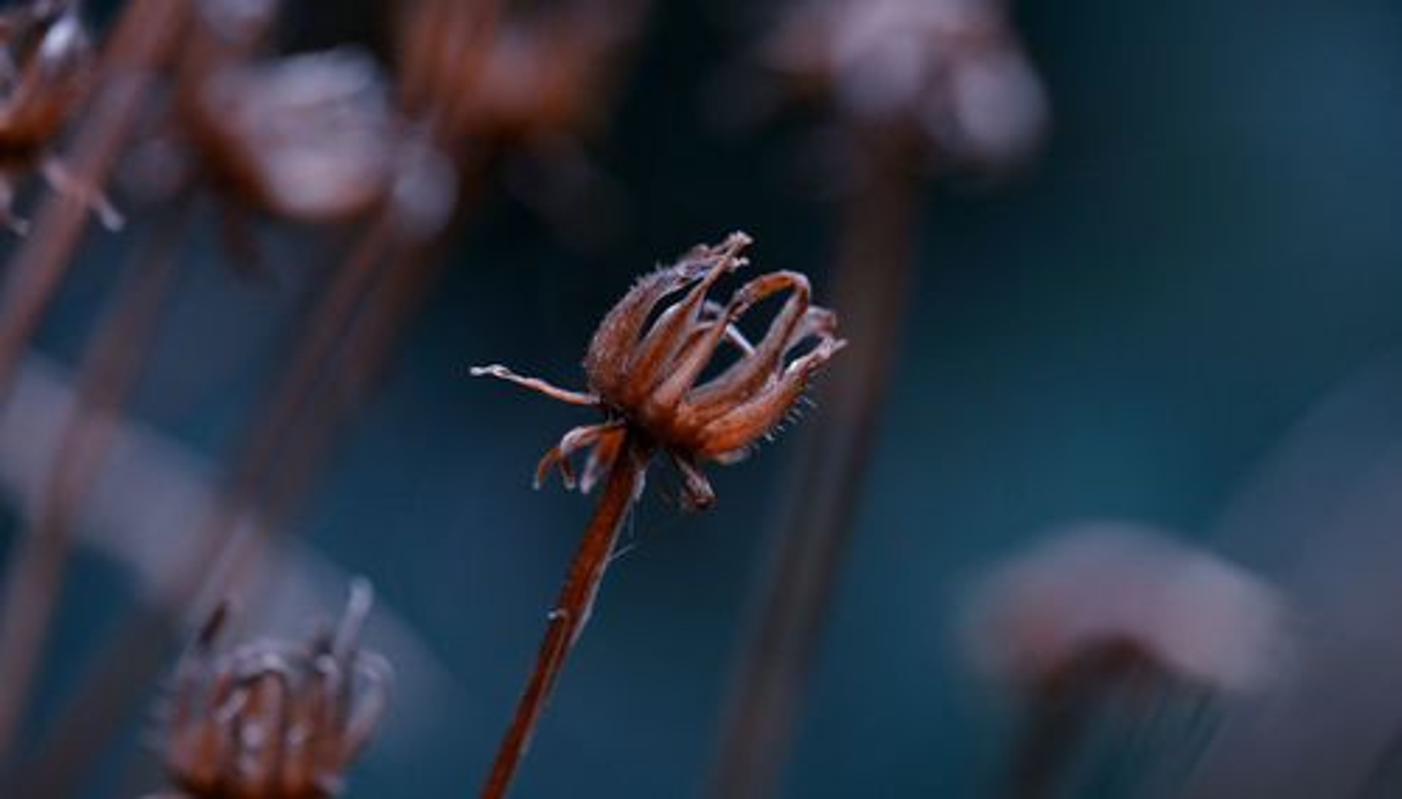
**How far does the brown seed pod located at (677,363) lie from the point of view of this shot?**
14.3 centimetres

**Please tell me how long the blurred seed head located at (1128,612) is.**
2.2 centimetres

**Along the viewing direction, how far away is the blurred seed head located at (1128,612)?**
22.5 centimetres

